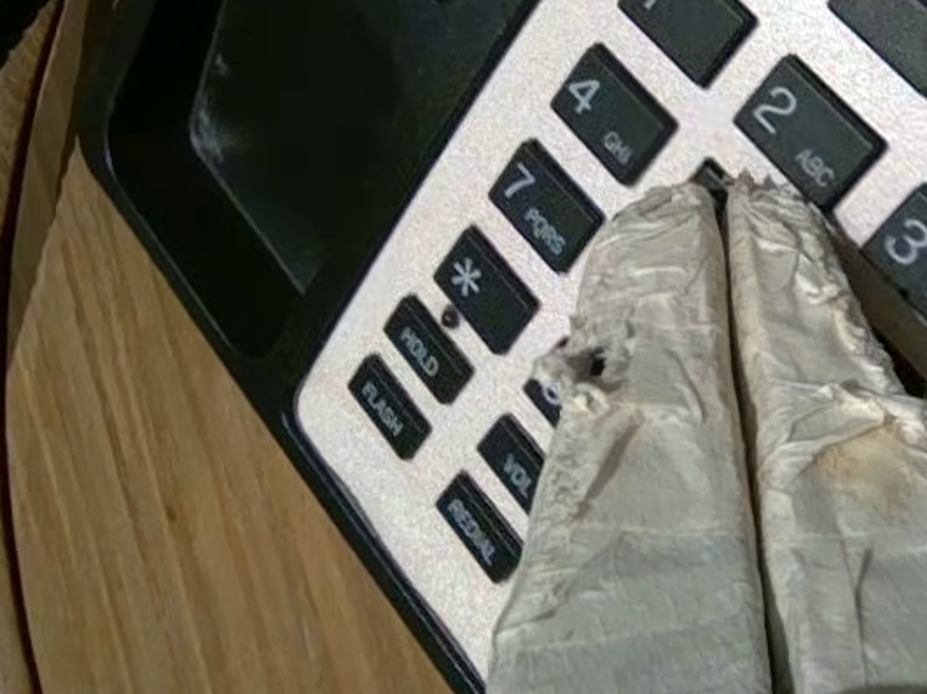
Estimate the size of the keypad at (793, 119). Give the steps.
Real size: about 1.4 cm
Opposite edges: (759, 86), (854, 178)
Size in the image = sqrt((854 - 759)^2 + (178 - 86)^2) = 132 px
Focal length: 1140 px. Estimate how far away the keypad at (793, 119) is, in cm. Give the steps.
Depth = focal length * real size / size in the image = 1140 * 1.4 / 132 = 12.1 cm
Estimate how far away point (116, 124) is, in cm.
19.2
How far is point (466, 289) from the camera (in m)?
0.15
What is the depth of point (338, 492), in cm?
17.2
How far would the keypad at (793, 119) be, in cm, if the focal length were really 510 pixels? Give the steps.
Depth = focal length * real size / size in the image = 510 * 1.4 / 132 = 5.4 cm
